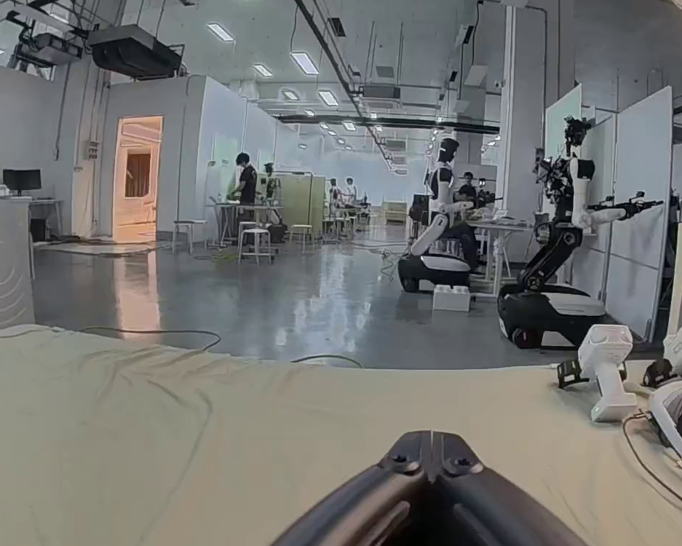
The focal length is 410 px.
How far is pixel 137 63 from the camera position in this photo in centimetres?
603.3

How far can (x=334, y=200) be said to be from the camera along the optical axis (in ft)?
22.615

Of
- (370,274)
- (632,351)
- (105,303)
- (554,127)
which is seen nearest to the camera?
(632,351)

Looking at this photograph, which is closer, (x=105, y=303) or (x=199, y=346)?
(x=199, y=346)

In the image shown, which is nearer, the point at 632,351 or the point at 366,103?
the point at 632,351

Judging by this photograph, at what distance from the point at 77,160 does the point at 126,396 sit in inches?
288.60

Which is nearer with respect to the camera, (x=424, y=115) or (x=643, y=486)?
(x=643, y=486)

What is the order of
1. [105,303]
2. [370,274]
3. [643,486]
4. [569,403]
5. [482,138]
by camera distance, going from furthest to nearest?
[482,138]
[370,274]
[105,303]
[569,403]
[643,486]

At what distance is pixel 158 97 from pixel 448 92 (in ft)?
17.401

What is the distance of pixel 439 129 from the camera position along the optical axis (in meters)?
6.800

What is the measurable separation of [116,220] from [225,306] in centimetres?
479.5

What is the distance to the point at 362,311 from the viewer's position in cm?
339.4

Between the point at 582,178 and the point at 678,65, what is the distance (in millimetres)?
6485

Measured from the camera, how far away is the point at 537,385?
833 mm

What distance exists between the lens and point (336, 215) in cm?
688.1

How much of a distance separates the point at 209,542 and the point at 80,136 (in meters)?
7.875

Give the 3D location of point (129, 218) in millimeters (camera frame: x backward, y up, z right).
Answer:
(-7118, 934, -3947)

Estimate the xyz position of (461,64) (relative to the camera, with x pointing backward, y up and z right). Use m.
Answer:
(-6.728, 3.849, 2.066)

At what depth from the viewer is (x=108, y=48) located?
5497 mm

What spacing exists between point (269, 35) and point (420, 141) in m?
3.447

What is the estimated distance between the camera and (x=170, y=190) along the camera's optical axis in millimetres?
6795

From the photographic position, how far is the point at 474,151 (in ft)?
22.188

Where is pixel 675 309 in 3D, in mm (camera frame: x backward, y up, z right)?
(-848, -109, 876)
